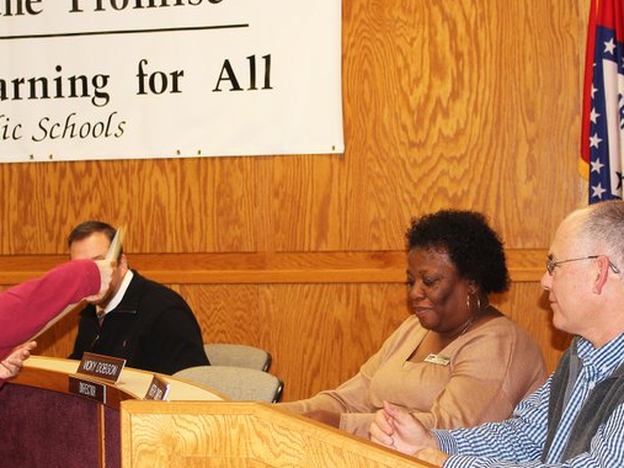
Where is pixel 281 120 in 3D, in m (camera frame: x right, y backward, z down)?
(-0.17, -5.00, -0.61)

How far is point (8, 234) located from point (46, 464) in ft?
9.71

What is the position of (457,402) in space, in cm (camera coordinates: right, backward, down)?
(45, -296, 53)

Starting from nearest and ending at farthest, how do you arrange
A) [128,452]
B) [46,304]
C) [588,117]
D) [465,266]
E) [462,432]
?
[128,452]
[46,304]
[462,432]
[465,266]
[588,117]

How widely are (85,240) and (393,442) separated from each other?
2.22 meters

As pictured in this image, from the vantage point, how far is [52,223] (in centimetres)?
522

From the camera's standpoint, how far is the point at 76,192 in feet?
17.0

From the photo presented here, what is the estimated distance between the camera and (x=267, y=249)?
201 inches

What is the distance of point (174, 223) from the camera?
5146 millimetres

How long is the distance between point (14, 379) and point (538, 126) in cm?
317

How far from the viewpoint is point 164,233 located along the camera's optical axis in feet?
16.9

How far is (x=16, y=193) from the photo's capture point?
5.25m

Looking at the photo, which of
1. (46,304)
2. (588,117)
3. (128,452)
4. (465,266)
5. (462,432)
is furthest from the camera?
(588,117)

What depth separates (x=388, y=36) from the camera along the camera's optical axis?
16.2 ft

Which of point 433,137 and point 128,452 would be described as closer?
point 128,452

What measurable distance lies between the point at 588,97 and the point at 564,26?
1.40ft

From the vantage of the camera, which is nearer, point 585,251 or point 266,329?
point 585,251

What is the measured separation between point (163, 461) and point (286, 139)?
3549 millimetres

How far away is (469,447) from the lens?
8.09 feet

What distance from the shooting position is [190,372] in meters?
3.06

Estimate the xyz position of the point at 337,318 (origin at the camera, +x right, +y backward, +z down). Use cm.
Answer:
(14, -505, 45)

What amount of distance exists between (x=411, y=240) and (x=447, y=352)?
0.45 meters

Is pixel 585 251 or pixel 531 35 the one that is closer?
pixel 585 251
